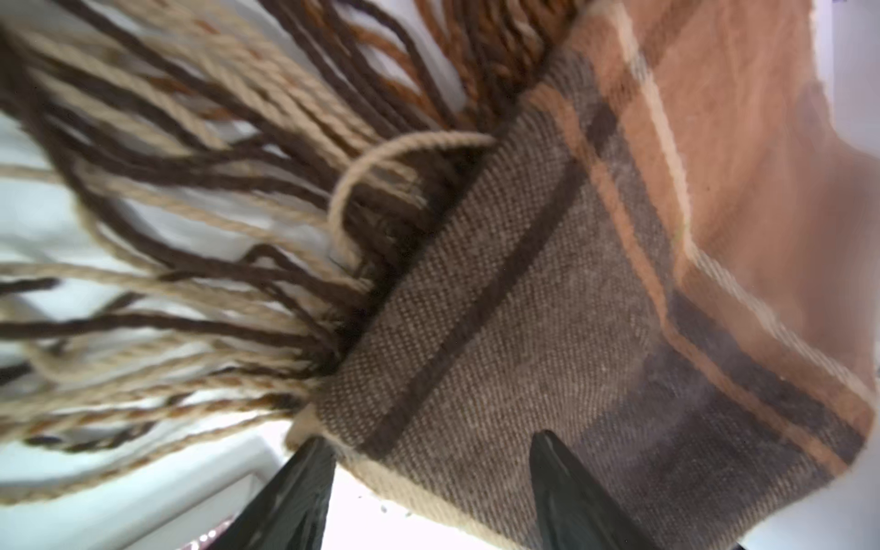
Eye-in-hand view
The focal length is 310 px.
side-to-side offset of the twisted yarn fringe at [189, 200] from fingertips
Report lengths in centimeters. Reply in plain English. Taken left-right from the claw, the twisted yarn fringe at [189, 200] is located 6.7cm left.
